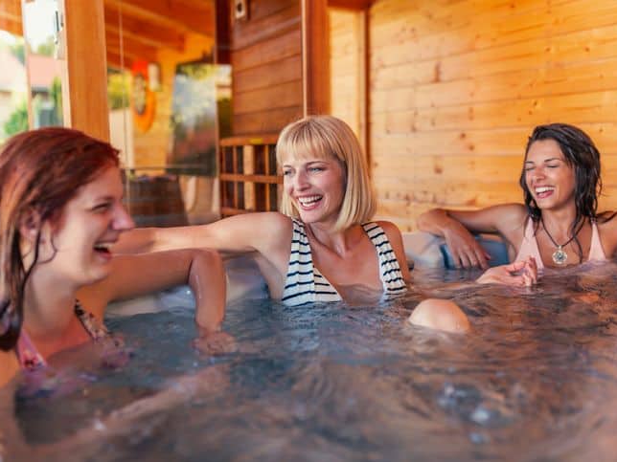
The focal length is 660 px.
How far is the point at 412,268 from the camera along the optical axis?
2.96 meters

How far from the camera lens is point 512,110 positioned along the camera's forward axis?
4.78 meters

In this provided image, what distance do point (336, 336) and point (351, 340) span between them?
0.05 metres

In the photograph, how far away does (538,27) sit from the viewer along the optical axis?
4.52 meters

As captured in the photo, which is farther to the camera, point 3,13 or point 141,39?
point 141,39

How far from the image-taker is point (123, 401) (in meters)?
1.41

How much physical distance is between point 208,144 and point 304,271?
2.69 m

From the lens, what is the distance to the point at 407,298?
232cm

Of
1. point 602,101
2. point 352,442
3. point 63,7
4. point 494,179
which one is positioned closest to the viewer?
point 352,442

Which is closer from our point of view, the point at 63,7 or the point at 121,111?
the point at 63,7

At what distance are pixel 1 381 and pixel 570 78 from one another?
13.3 ft

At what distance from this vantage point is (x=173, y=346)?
1.79 m

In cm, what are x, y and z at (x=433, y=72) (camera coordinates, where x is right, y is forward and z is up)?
(104, 545, 132)

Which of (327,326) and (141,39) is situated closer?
(327,326)

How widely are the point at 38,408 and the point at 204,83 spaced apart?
361 centimetres

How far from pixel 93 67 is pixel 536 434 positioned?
2.39 meters

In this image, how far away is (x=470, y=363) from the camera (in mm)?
1607

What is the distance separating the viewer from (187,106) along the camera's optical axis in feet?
15.6

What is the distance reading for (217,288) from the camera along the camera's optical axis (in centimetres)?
197

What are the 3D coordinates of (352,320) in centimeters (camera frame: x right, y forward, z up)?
(14, 205, -28)

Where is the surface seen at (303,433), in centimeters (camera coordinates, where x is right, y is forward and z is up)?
(-1, 125, -38)

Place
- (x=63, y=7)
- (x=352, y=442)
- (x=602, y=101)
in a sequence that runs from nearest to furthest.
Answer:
(x=352, y=442) < (x=63, y=7) < (x=602, y=101)

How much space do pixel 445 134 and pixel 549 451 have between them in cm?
447
